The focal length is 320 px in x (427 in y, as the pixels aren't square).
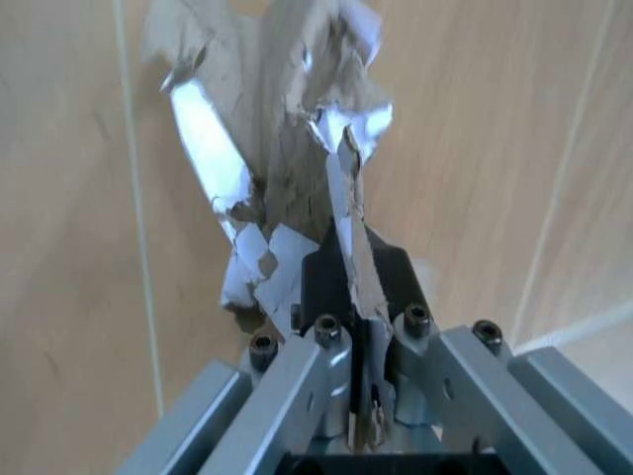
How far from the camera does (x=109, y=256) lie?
176mm

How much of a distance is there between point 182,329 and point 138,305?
0.026 meters

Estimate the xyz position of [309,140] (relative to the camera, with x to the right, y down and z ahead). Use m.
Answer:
(-0.002, -0.031, 0.132)

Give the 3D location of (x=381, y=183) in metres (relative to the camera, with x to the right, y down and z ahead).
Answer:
(0.038, -0.024, 0.178)

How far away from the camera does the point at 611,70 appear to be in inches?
6.93

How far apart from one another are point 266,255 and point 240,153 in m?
0.038

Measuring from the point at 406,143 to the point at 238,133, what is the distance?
9.2 centimetres

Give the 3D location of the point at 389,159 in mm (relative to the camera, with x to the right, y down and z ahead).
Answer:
(43, -34, 179)

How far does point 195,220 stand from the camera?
0.579 feet

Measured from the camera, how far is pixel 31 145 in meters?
0.187

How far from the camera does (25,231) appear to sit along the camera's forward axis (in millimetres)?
181

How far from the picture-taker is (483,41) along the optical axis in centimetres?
18.1

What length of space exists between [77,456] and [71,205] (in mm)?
102

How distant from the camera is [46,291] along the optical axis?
0.577ft

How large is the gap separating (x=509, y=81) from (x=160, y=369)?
226 millimetres

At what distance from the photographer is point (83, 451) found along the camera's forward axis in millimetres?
165

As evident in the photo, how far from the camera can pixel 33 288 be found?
17.7 centimetres

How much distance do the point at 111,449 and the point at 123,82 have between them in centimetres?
15.4
